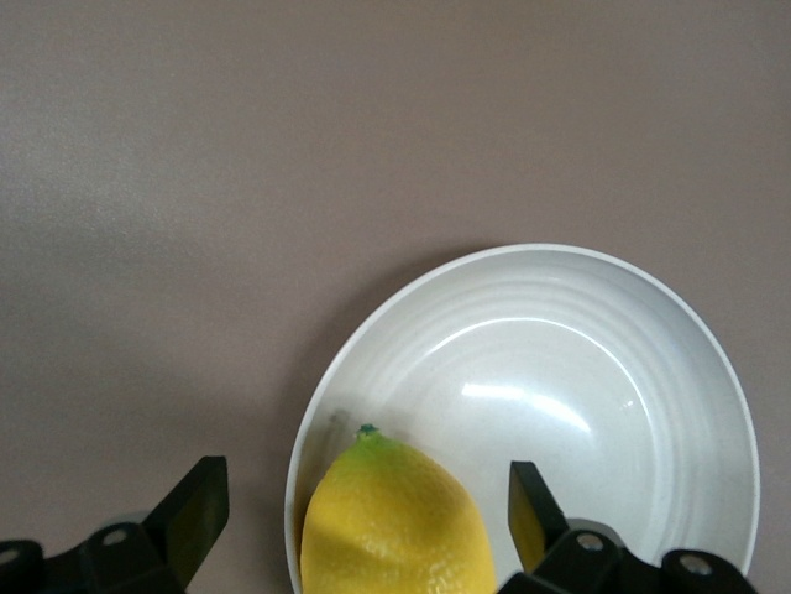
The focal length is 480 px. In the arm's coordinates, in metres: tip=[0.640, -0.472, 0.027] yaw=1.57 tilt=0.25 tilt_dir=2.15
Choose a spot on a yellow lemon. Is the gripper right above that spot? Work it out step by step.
Yellow lemon: at (396, 527)
Spot straight below the gripper: (369, 483)
Offset right in the image ≈ 0.003 m
Offset up in the image ≈ -0.003 m
Image right, in the arm's axes = (cos(yaw), sin(yaw)) = (cos(1.57), sin(1.57)) = (0.001, 1.000)
Image up, in the arm's axes = (-sin(yaw), cos(yaw)) = (-1.000, 0.001)
Move = offset right × image right + offset up × image up = 0.003 × (0.001, 1.000) + (-0.003) × (-1.000, 0.001) = (0.003, 0.003) m
Goal = tip + move = (0.640, -0.472) + (0.003, 0.003) = (0.643, -0.469) m
Distance to move = √(0.003² + 0.003²) = 0.004 m
Lined up (within 0.02 m)? 0.004 < 0.02, so yes
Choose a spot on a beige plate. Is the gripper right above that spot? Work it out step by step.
Beige plate: at (581, 371)
Spot straight below the gripper: (369, 483)
Offset right in the image ≈ 0.094 m
Offset up in the image ≈ 0.033 m
Image right, in the arm's axes = (cos(yaw), sin(yaw)) = (cos(1.57), sin(1.57)) = (0.001, 1.000)
Image up, in the arm's axes = (-sin(yaw), cos(yaw)) = (-1.000, 0.001)
Move = offset right × image right + offset up × image up = 0.094 × (0.001, 1.000) + 0.033 × (-1.000, 0.001) = (-0.033, 0.094) m
Goal = tip + move = (0.640, -0.472) + (-0.033, 0.094) = (0.607, -0.378) m
Distance to move = √((-0.033)² + 0.094²) = 0.100 m
Lined up (within 0.02 m)? 0.100 ≥ 0.02, so no
